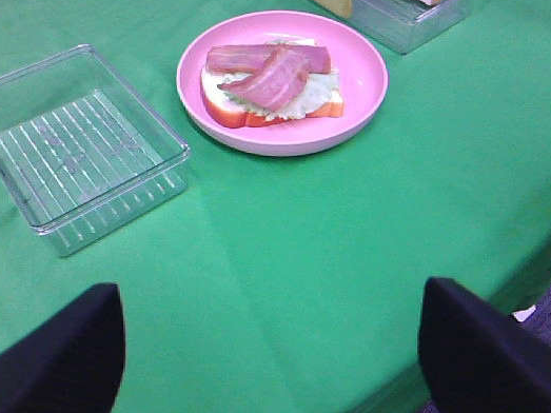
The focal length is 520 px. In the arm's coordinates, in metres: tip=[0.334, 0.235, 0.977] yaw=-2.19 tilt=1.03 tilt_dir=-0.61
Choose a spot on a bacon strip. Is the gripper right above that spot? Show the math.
Bacon strip: pixel (277, 82)
Spot straight below the gripper: below the image
Gap right in the image: about 0.010 m
Gap up in the image: about 0.329 m
Image right, in the arm's axes = (cos(yaw), sin(yaw)) = (cos(-2.19), sin(-2.19)) = (-0.580, -0.814)
Image up, in the arm's axes = (-sin(yaw), cos(yaw)) = (0.814, -0.580)
Move = gap right * image right + gap up * image up = 0.010 * (-0.580, -0.814) + 0.329 * (0.814, -0.580) = (0.262, -0.199) m
Goal = tip + move = (0.334, 0.235) + (0.262, -0.199) = (0.596, 0.036) m
Length of the move = sqrt(0.262^2 + (-0.199)^2) = 0.329 m
Lined up (within 0.02 m)? 0.329 >= 0.02, so no
